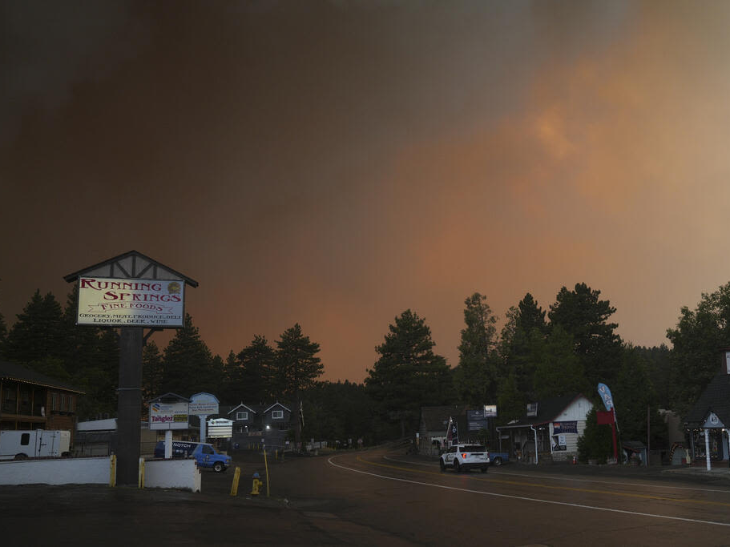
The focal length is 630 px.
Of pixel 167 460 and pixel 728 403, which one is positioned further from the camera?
pixel 728 403

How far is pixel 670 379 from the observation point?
6138 centimetres

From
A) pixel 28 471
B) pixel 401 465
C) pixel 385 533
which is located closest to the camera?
pixel 385 533

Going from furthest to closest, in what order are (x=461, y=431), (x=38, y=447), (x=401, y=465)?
(x=461, y=431)
(x=401, y=465)
(x=38, y=447)

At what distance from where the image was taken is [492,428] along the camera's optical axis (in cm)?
6291

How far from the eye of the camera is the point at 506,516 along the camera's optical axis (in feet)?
58.2

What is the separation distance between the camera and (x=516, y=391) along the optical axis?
2514 inches

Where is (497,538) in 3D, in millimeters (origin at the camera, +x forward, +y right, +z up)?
(14021, 2944, -5903)

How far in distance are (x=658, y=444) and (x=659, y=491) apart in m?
43.1

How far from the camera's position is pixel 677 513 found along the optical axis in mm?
16553

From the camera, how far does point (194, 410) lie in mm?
41827

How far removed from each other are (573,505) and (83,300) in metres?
19.8

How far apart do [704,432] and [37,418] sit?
48.1 m

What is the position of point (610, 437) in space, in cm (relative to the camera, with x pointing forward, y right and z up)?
(4335, 1692, -1133)

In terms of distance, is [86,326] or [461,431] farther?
[461,431]

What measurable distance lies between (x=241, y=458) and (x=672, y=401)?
4590 cm

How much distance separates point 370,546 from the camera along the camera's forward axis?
13.3 meters

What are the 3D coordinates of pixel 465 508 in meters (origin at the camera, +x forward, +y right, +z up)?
(20.11, 3.22, -7.49)

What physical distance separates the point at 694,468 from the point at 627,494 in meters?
16.5

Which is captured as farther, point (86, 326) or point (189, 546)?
point (86, 326)

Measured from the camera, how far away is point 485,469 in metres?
41.1

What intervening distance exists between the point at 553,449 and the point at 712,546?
42613 mm

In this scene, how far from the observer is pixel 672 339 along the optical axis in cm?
5871
